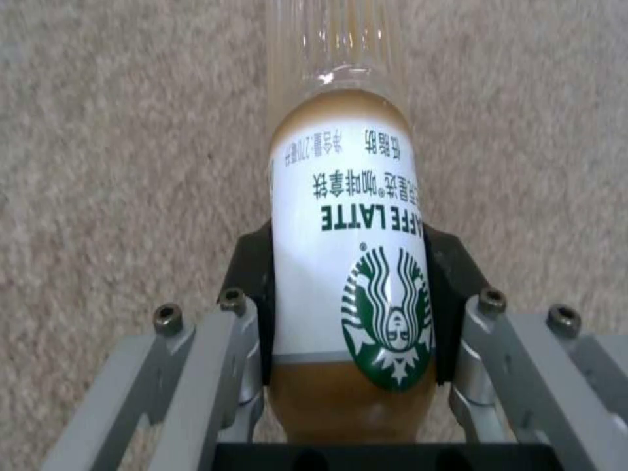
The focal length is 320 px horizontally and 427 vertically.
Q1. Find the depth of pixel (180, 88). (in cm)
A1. 14.7

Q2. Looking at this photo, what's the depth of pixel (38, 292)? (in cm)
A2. 12.0

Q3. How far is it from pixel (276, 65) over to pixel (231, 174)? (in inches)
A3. 1.7

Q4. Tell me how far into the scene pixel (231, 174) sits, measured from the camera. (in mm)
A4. 141

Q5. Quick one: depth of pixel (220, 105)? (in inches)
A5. 5.8

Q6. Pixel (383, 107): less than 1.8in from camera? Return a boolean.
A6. False

